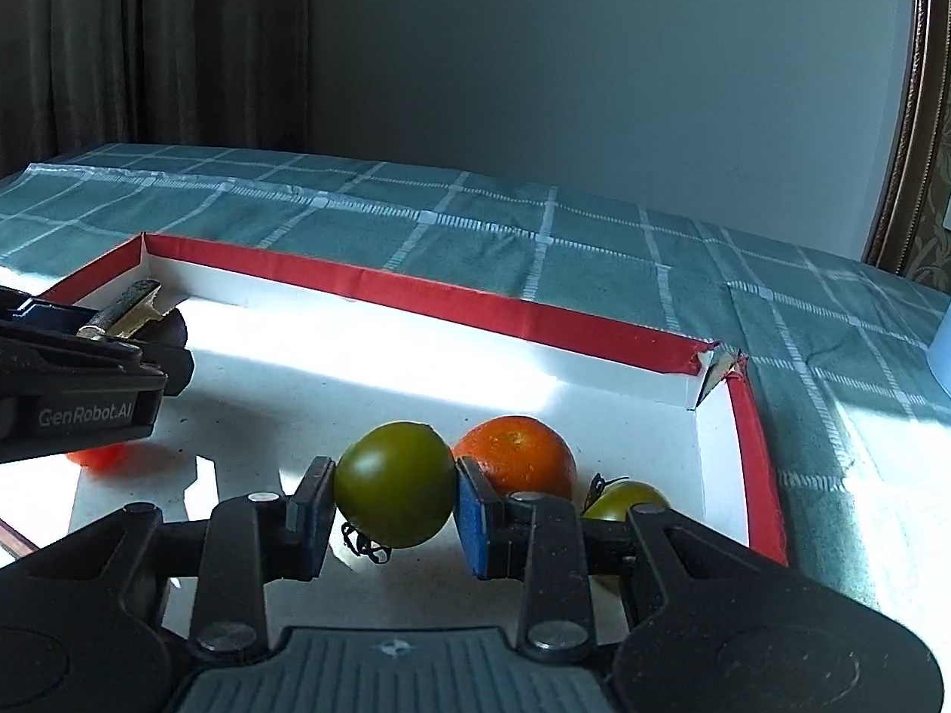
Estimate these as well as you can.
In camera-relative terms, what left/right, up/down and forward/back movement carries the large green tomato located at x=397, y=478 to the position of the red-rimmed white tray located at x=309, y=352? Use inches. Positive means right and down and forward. -1.6, -1.0, 5.5
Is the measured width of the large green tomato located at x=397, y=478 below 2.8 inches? yes
